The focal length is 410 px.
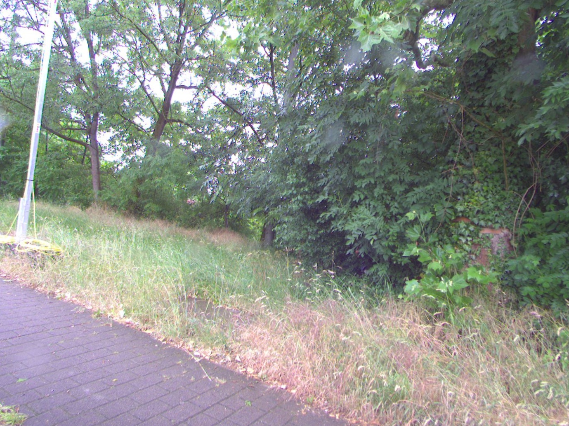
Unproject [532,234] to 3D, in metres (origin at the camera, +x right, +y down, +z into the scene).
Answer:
(2.34, 0.20, 3.84)

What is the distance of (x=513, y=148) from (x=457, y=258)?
1313mm

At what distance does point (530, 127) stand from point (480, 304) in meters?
1.60

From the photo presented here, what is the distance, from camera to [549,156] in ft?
14.2

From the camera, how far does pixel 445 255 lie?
3.99 m

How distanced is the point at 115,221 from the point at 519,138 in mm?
12624

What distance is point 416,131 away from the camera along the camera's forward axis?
4665 millimetres

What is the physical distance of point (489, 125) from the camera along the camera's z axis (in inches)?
165

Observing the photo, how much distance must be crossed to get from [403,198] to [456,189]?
55cm

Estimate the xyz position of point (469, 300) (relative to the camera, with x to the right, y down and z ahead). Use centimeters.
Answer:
(168, 77, 369)

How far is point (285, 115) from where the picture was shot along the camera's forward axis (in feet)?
16.4

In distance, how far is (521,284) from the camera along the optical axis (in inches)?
152

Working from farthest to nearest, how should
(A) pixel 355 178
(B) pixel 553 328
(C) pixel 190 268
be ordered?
(C) pixel 190 268 > (A) pixel 355 178 > (B) pixel 553 328

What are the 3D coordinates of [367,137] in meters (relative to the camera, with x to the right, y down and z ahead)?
(0.94, -0.82, 4.59)

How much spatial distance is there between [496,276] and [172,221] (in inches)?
547

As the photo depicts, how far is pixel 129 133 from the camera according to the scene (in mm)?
18998

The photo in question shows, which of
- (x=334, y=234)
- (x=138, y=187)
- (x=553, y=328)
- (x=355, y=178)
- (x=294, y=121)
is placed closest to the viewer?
(x=553, y=328)

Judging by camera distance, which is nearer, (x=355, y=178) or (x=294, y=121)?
(x=355, y=178)

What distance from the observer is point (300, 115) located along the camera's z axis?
496 centimetres

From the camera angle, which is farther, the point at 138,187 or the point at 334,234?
the point at 138,187

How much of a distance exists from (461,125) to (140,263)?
5.08m

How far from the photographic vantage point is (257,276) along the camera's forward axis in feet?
19.1

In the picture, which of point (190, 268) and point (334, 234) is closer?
point (334, 234)
